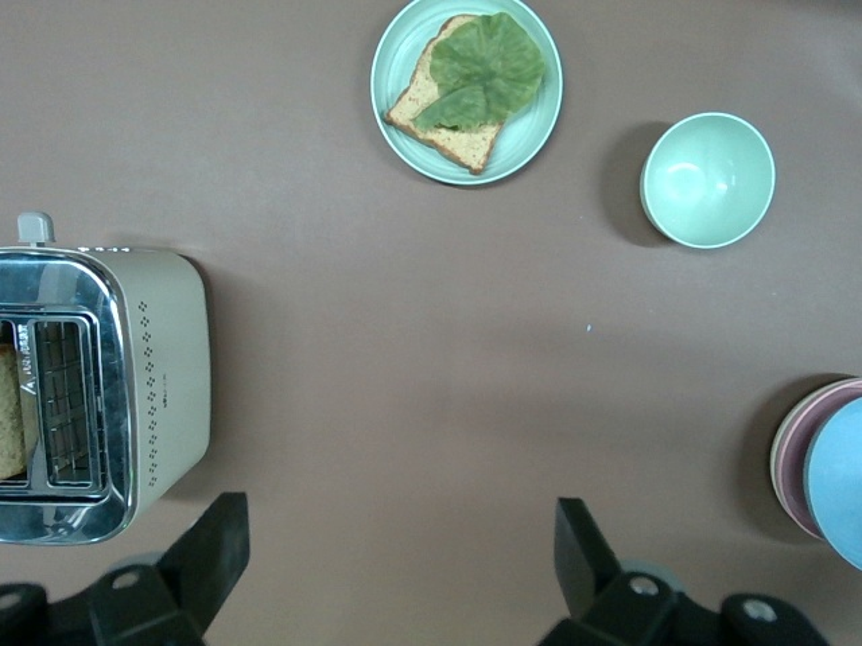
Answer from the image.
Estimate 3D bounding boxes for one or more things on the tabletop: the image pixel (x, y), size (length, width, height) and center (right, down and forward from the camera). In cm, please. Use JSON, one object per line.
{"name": "mint green bowl", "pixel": [709, 181], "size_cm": [13.2, 13.0, 3.9], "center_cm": [29.5, -15.1, 56.0]}

